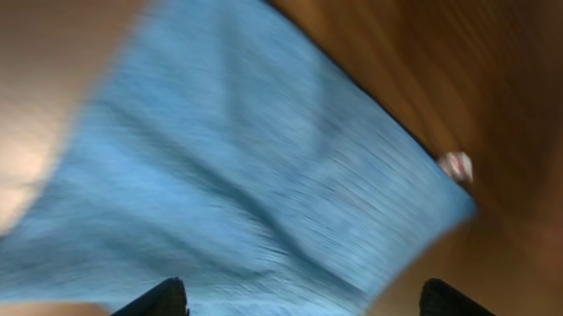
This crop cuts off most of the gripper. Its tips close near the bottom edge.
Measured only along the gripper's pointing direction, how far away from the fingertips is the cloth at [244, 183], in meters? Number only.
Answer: 0.160
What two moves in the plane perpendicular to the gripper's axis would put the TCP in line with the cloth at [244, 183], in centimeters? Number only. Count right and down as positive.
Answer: (-4.3, 3.5)
